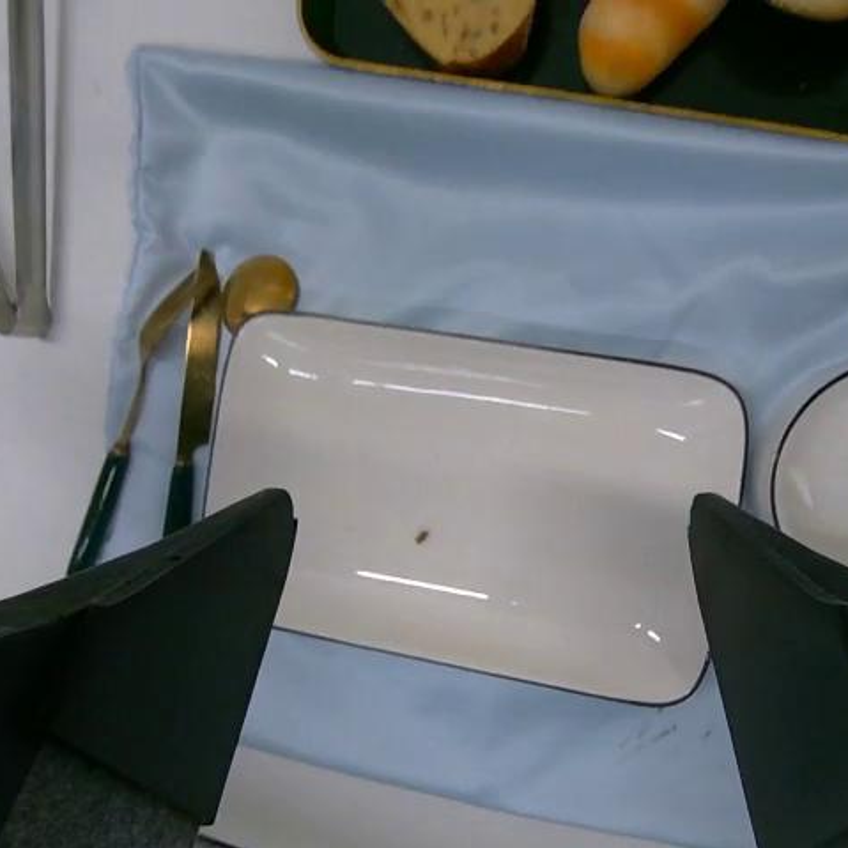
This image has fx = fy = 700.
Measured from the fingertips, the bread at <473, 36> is 10.3 in away.
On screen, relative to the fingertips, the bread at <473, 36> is higher.
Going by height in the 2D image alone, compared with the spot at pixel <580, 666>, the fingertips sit higher.
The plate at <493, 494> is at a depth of 13.4 in.
